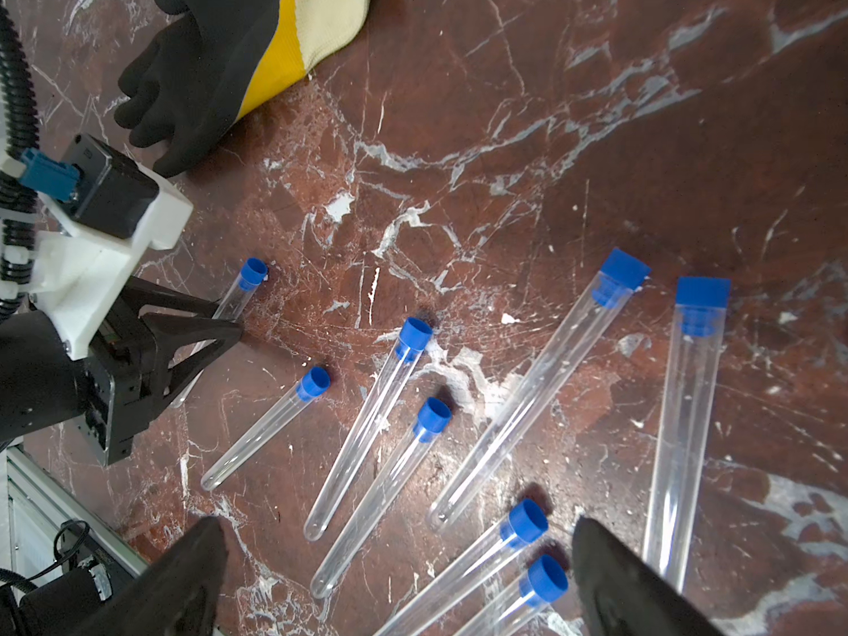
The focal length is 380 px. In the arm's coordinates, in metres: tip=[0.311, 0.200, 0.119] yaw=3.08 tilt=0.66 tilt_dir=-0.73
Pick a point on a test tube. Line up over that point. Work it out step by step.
Test tube: at (621, 275)
Where the gripper would land: (509, 415)
Error right in the image ≈ 0.043 m
Error up in the image ≈ 0.061 m
Image right, in the arm's axes = (cos(yaw), sin(yaw)) = (cos(3.08), sin(3.08)) = (-0.998, 0.062)
Image up, in the arm's axes = (-sin(yaw), cos(yaw)) = (-0.062, -0.998)
Move = error right · image right + error up · image up = 0.043 · (-0.998, 0.062) + 0.061 · (-0.062, -0.998) = (-0.047, -0.058) m
Target = tip + move = (0.311, 0.200) + (-0.047, -0.058) = (0.264, 0.142) m
Length of the move = √((-0.047)² + (-0.058)²) = 0.075 m
Lined up already (within 0.02 m)? 0.075 ≥ 0.02, so no
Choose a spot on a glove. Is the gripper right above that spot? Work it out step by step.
Glove: at (261, 24)
Where the gripper would land: (509, 415)
Error right in the image ≈ -0.146 m
Error up in the image ≈ 0.200 m
Image right, in the arm's axes = (cos(yaw), sin(yaw)) = (cos(3.08), sin(3.08)) = (-0.998, 0.062)
Image up, in the arm's axes = (-sin(yaw), cos(yaw)) = (-0.062, -0.998)
Move = error right · image right + error up · image up = -0.146 · (-0.998, 0.062) + 0.200 · (-0.062, -0.998) = (0.133, -0.209) m
Target = tip + move = (0.311, 0.200) + (0.133, -0.209) = (0.444, -0.009) m
Length of the move = √(0.133² + (-0.209)²) = 0.248 m
Lined up (within 0.02 m)? 0.248 ≥ 0.02, so no
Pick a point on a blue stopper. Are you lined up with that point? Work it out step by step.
Blue stopper: at (314, 381)
Where the gripper would land: (509, 415)
Error right in the image ≈ -0.118 m
Error up in the image ≈ 0.001 m
Image right, in the arm's axes = (cos(yaw), sin(yaw)) = (cos(3.08), sin(3.08)) = (-0.998, 0.062)
Image up, in the arm's axes = (-sin(yaw), cos(yaw)) = (-0.062, -0.998)
Move = error right · image right + error up · image up = -0.118 · (-0.998, 0.062) + 0.001 · (-0.062, -0.998) = (0.118, -0.008) m
Target = tip + move = (0.311, 0.200) + (0.118, -0.008) = (0.429, 0.192) m
Length of the move = √(0.118² + (-0.008)²) = 0.118 m
Lined up (within 0.02 m)? 0.118 ≥ 0.02, so no
